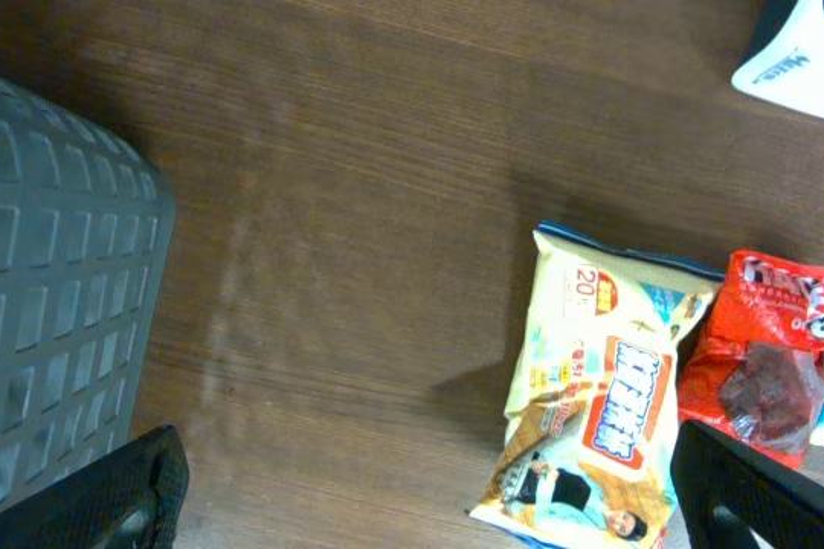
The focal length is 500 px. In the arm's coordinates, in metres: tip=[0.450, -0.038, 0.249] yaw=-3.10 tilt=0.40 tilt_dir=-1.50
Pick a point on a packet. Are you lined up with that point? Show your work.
Packet: pixel (579, 488)
Spot straight below the gripper: (435, 302)
Offset right in the picture ≈ 0.092 m
Offset up in the picture ≈ -0.113 m
Picture right, in the arm's axes = (cos(yaw), sin(yaw)) = (cos(-3.10), sin(-3.10)) = (-0.999, -0.042)
Picture up, in the arm's axes = (-sin(yaw), cos(yaw)) = (0.042, -0.999)
Move = offset right × picture right + offset up × picture up = 0.092 × (-0.999, -0.042) + (-0.113) × (0.042, -0.999) = (-0.097, 0.109) m
Target = tip + move = (0.450, -0.038) + (-0.097, 0.109) = (0.353, 0.071) m
Length of the move = √((-0.097)² + 0.109²) = 0.146 m
Lined up (within 0.02 m)? 0.146 ≥ 0.02, so no
